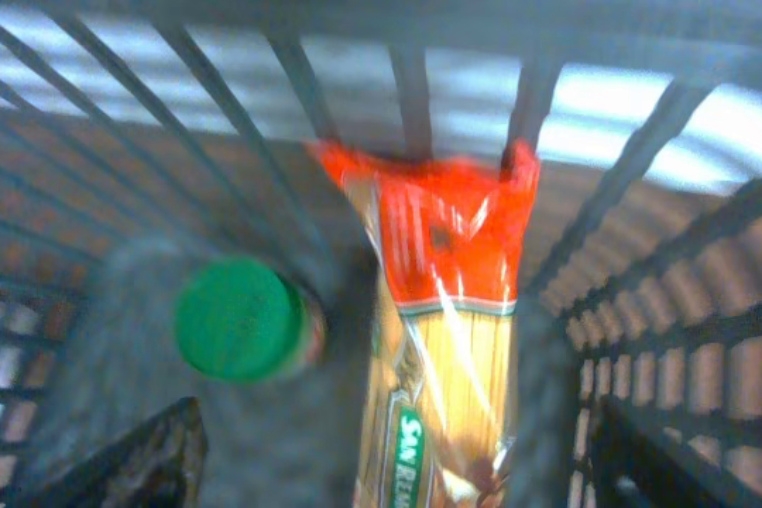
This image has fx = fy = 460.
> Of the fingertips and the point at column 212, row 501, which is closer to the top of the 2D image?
The fingertips are closer to the top edge than the point at column 212, row 501.
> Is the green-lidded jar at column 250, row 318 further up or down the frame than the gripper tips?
In the frame, the green-lidded jar at column 250, row 318 appears further up.
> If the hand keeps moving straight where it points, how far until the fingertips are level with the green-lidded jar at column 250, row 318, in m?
0.132 m along the approach axis.
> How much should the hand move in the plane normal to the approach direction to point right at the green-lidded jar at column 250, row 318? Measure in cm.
To center the green-lidded jar at column 250, row 318 on the tool axis, the gripper moves 8.0 cm left and 6.0 cm down.
